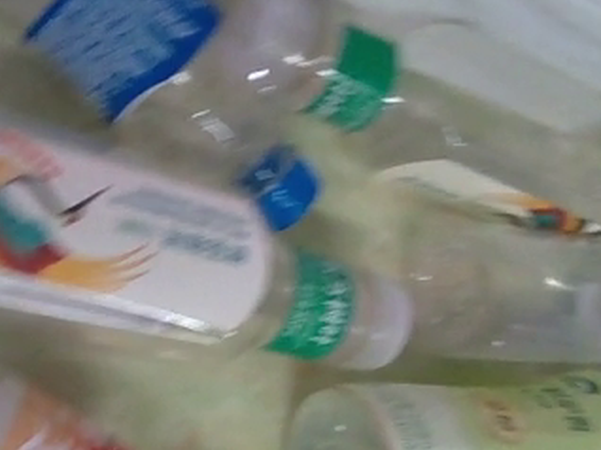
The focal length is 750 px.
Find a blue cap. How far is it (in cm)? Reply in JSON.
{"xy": [282, 182], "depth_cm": 27.2}
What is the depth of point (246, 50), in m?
0.267
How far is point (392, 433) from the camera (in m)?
0.268
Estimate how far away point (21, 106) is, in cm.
26.8
